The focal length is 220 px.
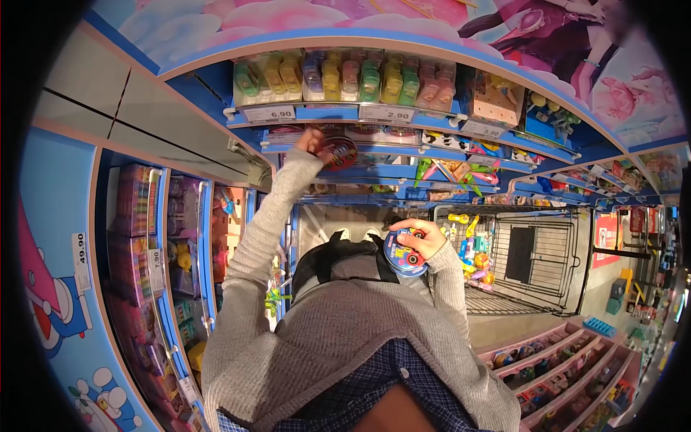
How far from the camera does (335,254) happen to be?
17.58 inches

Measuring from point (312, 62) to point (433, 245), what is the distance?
0.368 metres

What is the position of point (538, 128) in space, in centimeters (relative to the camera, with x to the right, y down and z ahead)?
(39.6, -19.6, 33.7)

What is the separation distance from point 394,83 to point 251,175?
144.2 centimetres

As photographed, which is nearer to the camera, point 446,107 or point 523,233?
point 446,107

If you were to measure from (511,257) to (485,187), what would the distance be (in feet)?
1.414

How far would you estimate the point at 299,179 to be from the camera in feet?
1.201

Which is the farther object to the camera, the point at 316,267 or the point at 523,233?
the point at 523,233

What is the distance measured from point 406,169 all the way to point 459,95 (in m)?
0.428

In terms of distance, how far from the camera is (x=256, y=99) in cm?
34.2

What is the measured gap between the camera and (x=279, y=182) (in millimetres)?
370

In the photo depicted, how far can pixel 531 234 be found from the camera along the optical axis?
819 millimetres

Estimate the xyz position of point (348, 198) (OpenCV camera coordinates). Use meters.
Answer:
(-0.046, -0.090, 1.037)

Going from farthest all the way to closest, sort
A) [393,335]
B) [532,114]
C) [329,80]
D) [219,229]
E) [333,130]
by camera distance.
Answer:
[219,229], [333,130], [532,114], [329,80], [393,335]

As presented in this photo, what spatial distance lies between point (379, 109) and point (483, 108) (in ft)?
0.643

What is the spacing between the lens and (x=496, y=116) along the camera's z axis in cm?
32.7

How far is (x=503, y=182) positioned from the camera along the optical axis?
2.571ft

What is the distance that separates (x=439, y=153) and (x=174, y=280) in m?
0.834

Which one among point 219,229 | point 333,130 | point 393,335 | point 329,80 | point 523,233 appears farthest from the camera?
point 523,233

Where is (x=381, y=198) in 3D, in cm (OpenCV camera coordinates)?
(10.8, -9.1, 105.2)

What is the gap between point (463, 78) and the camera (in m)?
0.327

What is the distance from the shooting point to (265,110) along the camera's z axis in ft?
1.037

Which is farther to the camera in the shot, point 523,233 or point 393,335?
point 523,233
